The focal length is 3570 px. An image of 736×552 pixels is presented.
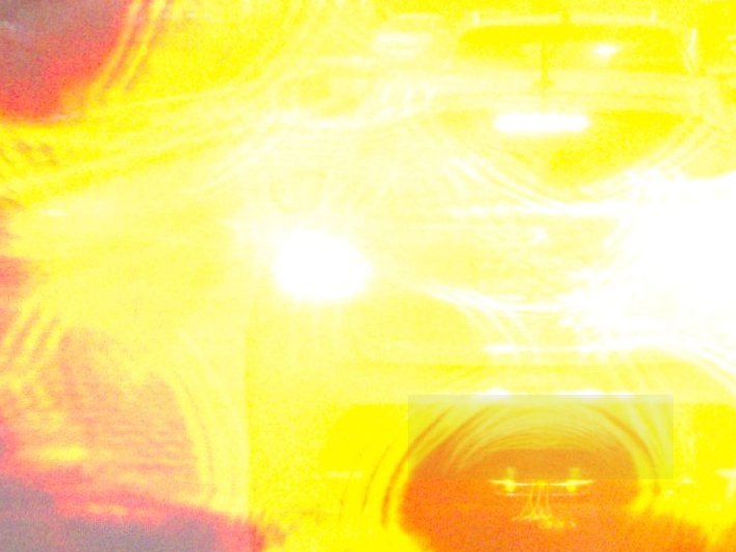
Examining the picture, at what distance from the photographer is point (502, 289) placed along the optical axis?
9670 mm

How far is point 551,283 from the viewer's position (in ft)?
31.6

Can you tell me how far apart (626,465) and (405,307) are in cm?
73

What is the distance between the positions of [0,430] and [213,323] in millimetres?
4618

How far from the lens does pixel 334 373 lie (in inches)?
384

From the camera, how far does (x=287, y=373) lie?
9.83 m

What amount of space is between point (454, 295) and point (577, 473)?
1.92 feet

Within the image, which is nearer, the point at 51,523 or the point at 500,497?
the point at 500,497

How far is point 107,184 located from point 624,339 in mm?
24555

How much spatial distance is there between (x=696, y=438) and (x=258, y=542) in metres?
1.21

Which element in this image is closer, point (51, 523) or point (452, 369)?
point (452, 369)

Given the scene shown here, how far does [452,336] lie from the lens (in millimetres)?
9679

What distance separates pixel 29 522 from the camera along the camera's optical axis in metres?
11.7

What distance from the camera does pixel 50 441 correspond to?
1382 centimetres

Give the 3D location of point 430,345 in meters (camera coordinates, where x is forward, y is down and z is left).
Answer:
(9.70, 0.19, -0.17)

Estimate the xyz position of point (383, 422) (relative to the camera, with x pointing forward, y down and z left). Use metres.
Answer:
(9.68, 0.39, -0.04)

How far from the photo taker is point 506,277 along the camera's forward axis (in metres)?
9.69

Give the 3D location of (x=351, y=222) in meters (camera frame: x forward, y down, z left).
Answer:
(9.97, -0.15, 0.05)

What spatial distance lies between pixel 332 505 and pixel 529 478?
21.1 inches

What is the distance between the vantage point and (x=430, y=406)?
31.6 feet
